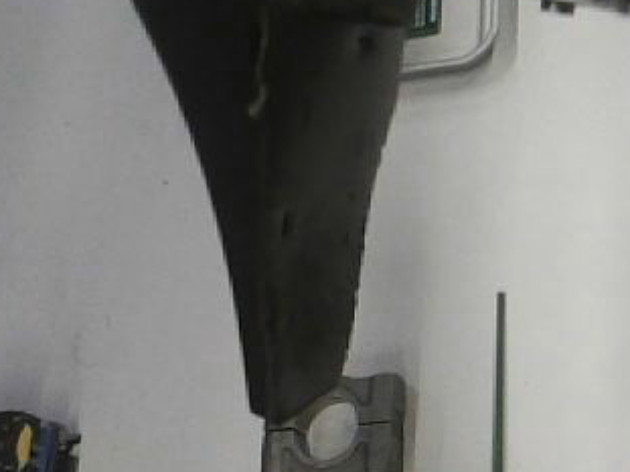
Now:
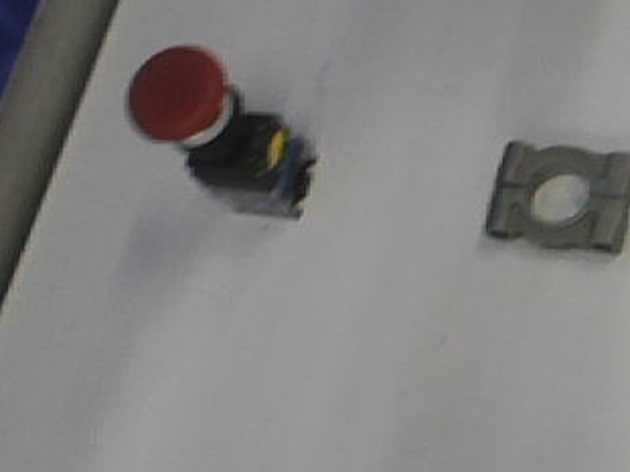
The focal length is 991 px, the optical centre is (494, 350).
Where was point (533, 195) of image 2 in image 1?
[306, 431]
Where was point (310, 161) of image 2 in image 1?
[73, 440]
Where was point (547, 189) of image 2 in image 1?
[319, 422]
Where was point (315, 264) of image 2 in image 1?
out of view
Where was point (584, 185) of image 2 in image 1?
[352, 413]
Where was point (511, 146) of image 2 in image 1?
hidden
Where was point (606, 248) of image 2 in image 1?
out of view
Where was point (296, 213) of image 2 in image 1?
out of view
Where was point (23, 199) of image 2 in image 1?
out of view
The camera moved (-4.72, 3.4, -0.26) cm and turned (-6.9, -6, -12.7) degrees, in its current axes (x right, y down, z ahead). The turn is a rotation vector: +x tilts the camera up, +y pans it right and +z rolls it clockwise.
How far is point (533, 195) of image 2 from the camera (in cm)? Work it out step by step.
Match in image 1: (306, 431)
Lens distortion: small
Corrected for the turn = (306, 431) rotated by (6.9, 6, 12.7) degrees = (411, 281)
Shift in x = 411 - 533 = -122 px
Pixels from centre = 411 - 494 = -83 px
Depth = (focal length × move right - pixels from centre × move ahead) / shift = (991 × (-4.72) - (-83) × (-0.26)) / (-122) = (-4677.52 - 21.58) / (-122) = -4699.1 / (-122) = 38.5 cm
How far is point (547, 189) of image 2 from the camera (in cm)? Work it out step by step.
Match in image 1: (319, 422)
Lens distortion: small
Corrected for the turn = (319, 422) rotated by (6.9, 6, 12.7) degrees = (425, 275)
Shift in x = 425 - 547 = -122 px
Pixels from centre = 425 - 494 = -69 px
Depth = (focal length × move right - pixels from centre × move ahead) / shift = (991 × (-4.72) - (-69) × (-0.26)) / (-122) = (-4677.52 - 17.94) / (-122) = -4695.46 / (-122) = 38.5 cm
